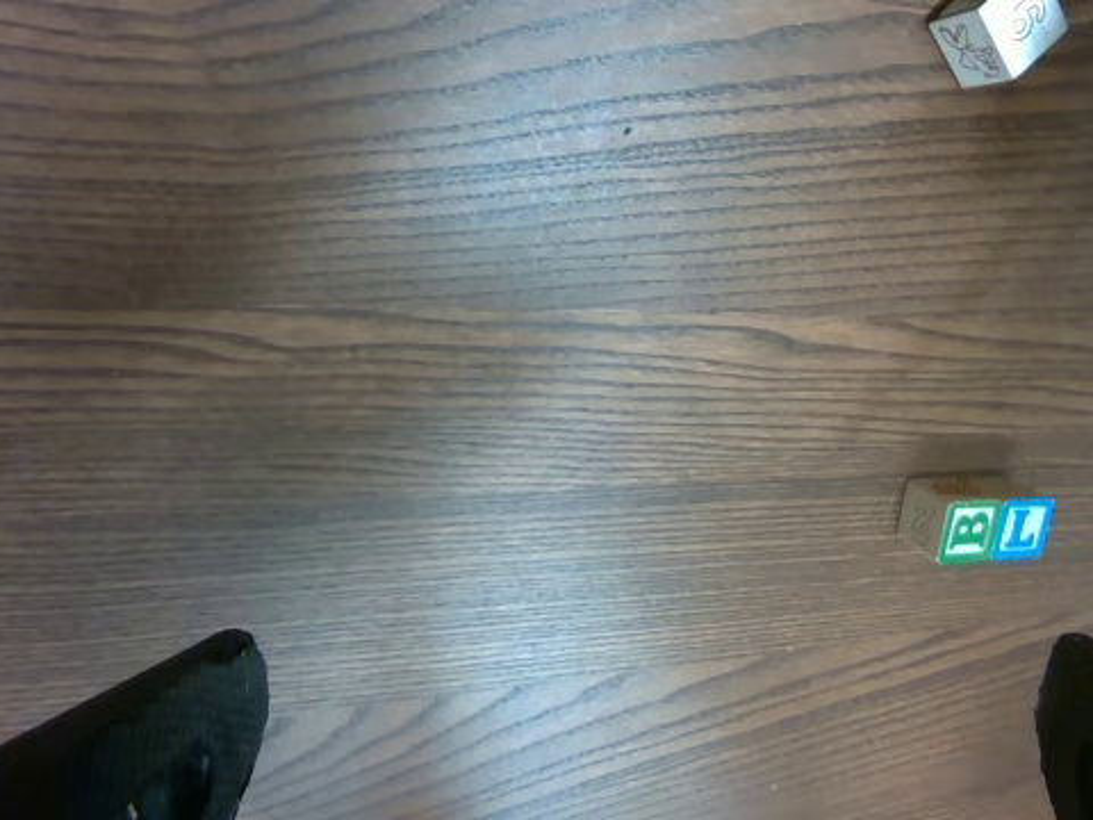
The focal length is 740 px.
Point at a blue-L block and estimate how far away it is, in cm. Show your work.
Location: (1025, 531)
Opposite edges: (1017, 559), (1031, 499)
Apparent span = √((1031 − 1017)² + (559 − 499)²) = 62 px
Physical span ≈ 2.9 cm
Depth = focal length × physical span / apparent span = 740 × 2.9 / 62 = 34.6 cm
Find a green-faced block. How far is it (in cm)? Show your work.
Location: (973, 515)
Opposite edges: (962, 563), (976, 501)
Apparent span = √((976 − 962)² + (563 − 501)²) = 64 px
Physical span ≈ 3.0 cm
Depth = focal length × physical span / apparent span = 740 × 3.0 / 64 = 34.7 cm
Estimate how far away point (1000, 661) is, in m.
0.407
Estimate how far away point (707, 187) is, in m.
0.281
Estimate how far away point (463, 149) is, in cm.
25.1
